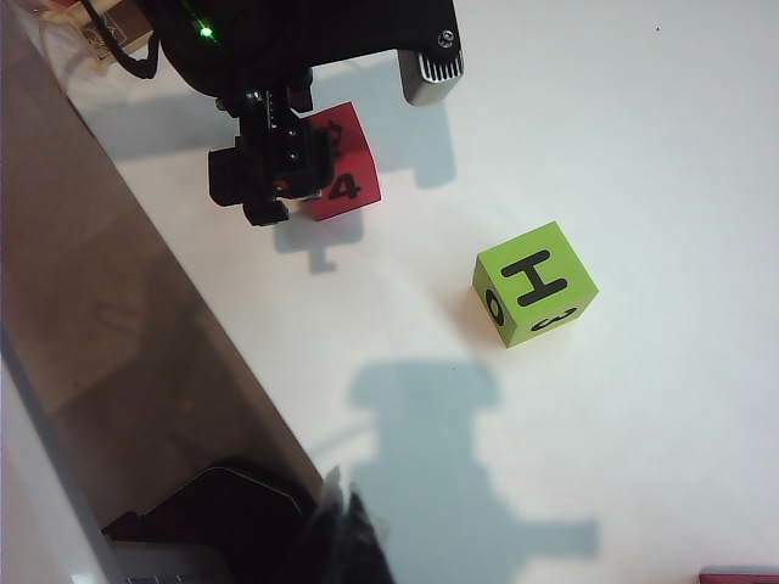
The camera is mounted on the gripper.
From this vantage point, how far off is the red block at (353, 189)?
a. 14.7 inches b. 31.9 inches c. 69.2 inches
a. 14.7 inches
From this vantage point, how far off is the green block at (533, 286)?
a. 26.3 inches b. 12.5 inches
b. 12.5 inches
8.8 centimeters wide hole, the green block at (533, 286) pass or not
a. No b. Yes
b. Yes
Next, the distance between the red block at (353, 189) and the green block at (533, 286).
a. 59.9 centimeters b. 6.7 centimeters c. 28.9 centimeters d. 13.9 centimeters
d. 13.9 centimeters
